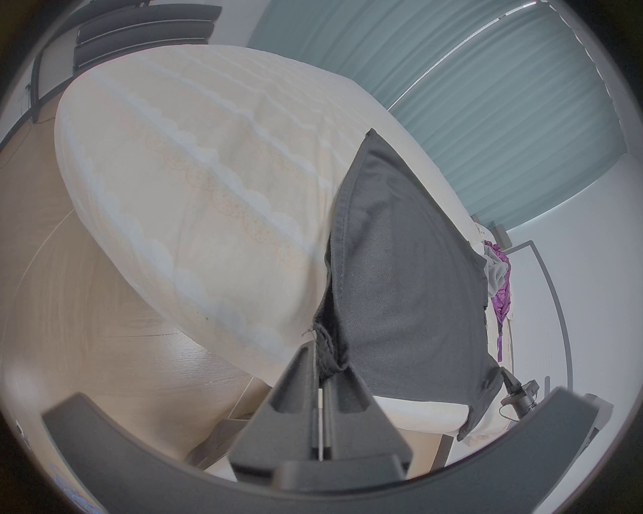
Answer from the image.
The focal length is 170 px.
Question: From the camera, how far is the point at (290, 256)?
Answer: 12.6 centimetres

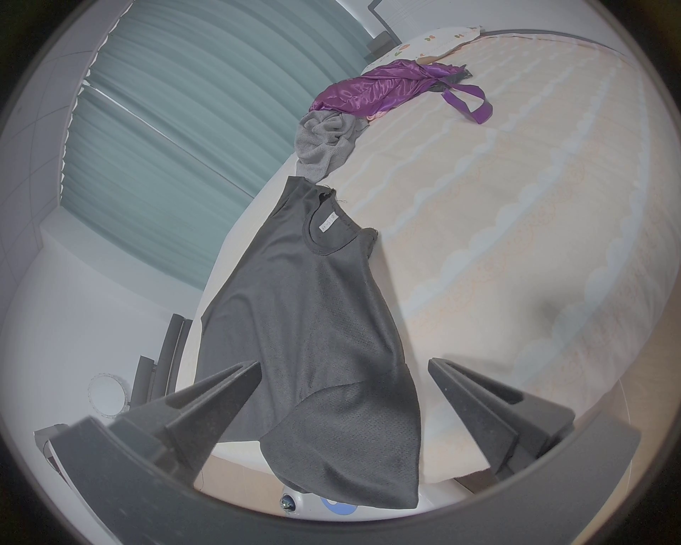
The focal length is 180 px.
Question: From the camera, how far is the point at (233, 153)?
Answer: 124.7 centimetres

